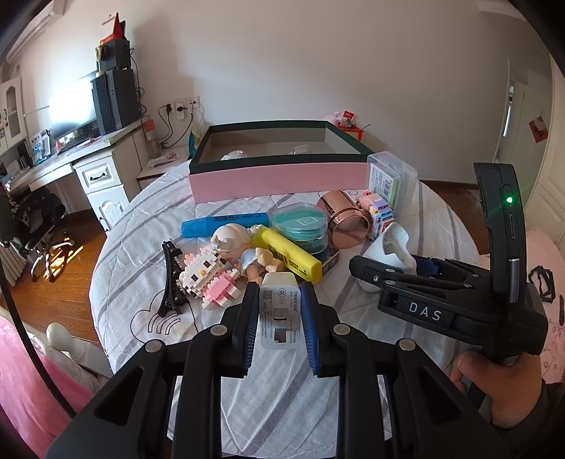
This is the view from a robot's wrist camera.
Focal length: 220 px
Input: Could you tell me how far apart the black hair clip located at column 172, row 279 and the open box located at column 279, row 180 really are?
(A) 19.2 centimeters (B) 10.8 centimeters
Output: (A) 19.2 centimeters
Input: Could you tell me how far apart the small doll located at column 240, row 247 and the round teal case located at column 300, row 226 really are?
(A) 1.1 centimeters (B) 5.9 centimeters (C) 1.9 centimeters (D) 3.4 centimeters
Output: (B) 5.9 centimeters
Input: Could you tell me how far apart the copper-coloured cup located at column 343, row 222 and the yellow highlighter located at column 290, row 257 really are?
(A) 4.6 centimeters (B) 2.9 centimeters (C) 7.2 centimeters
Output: (C) 7.2 centimeters
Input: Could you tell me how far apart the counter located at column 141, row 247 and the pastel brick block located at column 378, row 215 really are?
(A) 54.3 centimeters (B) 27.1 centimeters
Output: (B) 27.1 centimeters
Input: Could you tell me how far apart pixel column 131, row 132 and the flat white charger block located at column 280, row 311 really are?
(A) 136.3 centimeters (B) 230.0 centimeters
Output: (A) 136.3 centimeters
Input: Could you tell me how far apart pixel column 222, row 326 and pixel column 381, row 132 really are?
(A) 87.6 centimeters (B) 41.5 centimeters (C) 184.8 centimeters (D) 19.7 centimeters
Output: (C) 184.8 centimeters
